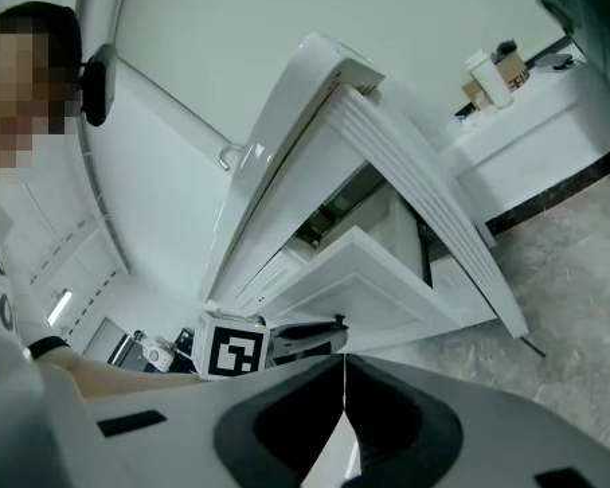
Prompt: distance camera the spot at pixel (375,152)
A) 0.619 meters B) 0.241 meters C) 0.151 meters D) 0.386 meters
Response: B

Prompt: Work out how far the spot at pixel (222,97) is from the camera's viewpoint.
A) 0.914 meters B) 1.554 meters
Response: A

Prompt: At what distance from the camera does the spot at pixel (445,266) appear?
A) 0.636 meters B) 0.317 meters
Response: B

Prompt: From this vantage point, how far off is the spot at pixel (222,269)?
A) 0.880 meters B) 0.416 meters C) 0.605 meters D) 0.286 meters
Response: C

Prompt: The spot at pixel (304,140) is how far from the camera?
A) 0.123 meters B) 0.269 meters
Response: B

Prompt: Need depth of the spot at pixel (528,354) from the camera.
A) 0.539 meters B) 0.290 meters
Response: B

